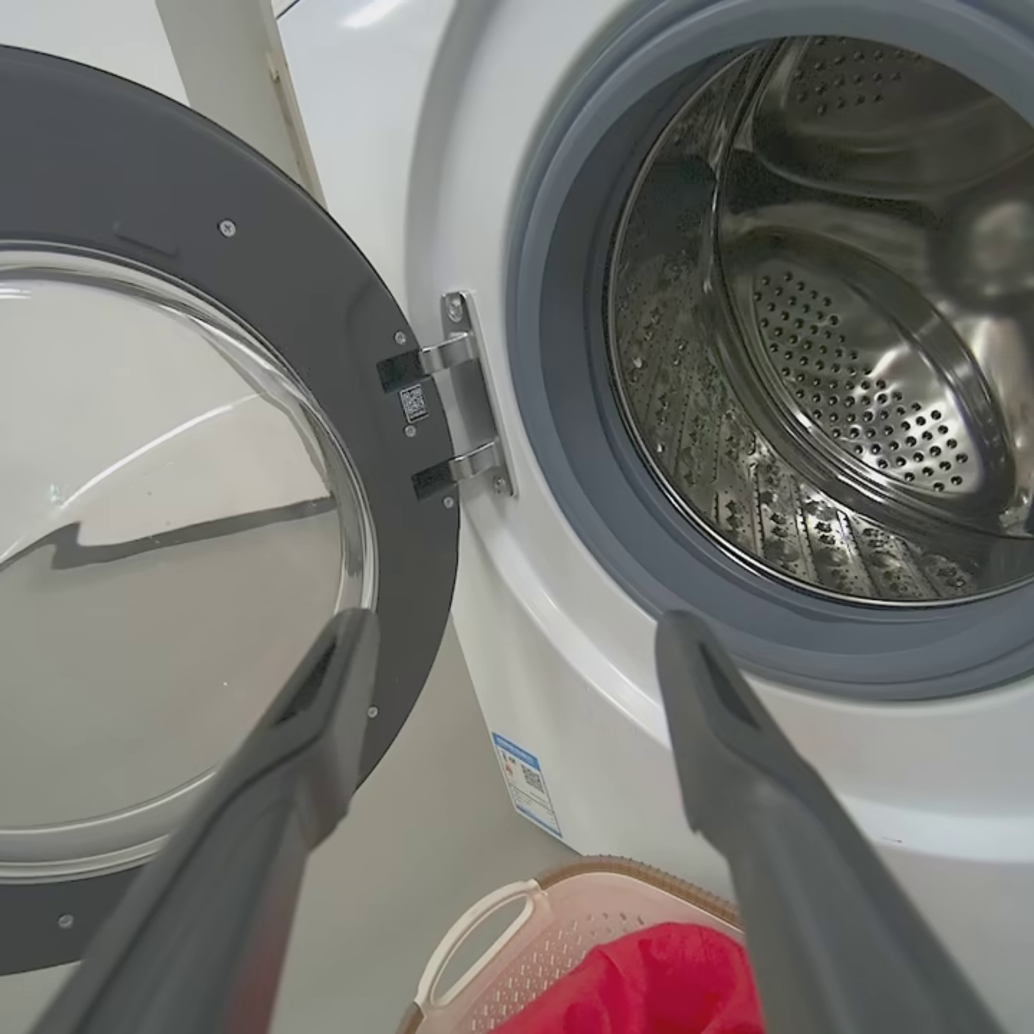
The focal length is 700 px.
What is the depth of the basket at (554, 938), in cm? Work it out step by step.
Physical size ≈ 17.6 cm
Edges: (416, 990), (693, 886)
Size in pixels = √((693 − 416)² + (990 − 886)²) = 296 px
Distance from the camera = focal length × physical size ÷ size in pixels = 700 × 17.6 ÷ 296 = 41.6 cm
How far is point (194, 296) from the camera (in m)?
0.349
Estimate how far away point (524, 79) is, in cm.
31.6
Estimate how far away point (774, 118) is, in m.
0.511
